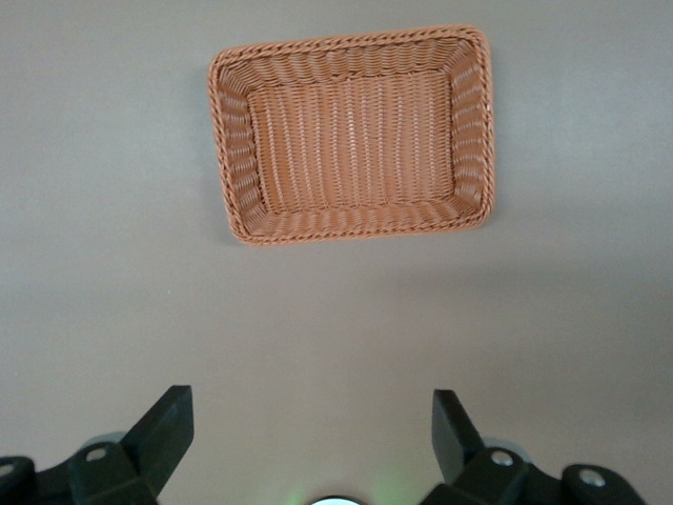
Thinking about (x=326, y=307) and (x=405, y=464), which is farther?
(x=405, y=464)

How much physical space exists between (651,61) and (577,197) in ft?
0.635

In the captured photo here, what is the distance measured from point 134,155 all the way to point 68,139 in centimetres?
9.5

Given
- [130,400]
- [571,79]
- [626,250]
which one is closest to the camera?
[571,79]

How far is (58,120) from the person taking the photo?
1.878 feet

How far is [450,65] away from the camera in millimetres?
526

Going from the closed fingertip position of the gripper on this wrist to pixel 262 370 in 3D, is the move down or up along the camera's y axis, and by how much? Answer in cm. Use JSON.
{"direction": "down", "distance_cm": 11.8}

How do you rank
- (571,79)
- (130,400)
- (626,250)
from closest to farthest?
(571,79) → (626,250) → (130,400)

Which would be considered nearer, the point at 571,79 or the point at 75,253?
the point at 571,79

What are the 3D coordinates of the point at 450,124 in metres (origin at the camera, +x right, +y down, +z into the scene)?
(0.151, -0.180, 0.553)

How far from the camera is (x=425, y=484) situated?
2.237 feet

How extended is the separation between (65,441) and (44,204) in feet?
1.309

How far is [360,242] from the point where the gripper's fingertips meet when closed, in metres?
0.445

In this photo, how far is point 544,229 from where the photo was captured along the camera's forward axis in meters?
0.588

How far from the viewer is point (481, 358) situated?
2.072 feet

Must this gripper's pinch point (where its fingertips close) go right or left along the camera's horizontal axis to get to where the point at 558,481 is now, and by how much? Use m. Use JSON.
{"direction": "right", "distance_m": 0.066}

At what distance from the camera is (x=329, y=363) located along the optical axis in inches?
25.22

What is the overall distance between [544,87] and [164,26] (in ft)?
1.703

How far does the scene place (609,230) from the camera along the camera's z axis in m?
0.585

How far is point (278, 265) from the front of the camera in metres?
0.609

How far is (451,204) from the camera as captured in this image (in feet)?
1.836

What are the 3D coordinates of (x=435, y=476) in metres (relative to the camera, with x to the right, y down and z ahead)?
(0.161, 0.367, 0.678)

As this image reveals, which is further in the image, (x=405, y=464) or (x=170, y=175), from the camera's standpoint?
(x=405, y=464)

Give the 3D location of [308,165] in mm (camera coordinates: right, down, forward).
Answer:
(-44, -128, 570)

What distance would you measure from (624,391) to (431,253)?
384 mm

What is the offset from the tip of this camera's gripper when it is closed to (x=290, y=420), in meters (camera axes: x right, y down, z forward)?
(-0.070, 0.204, 0.499)

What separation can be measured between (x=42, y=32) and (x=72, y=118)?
11.3 cm
